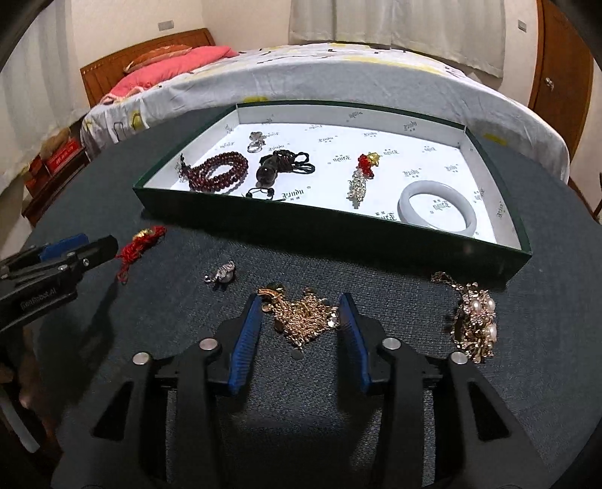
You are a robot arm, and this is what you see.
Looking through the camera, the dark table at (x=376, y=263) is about 142mm away.
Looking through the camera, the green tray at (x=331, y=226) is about 133mm away.
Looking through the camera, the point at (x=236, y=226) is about 165mm away.
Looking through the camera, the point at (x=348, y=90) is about 406mm away.
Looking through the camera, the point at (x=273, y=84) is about 452mm away.
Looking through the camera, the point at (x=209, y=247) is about 163mm away.
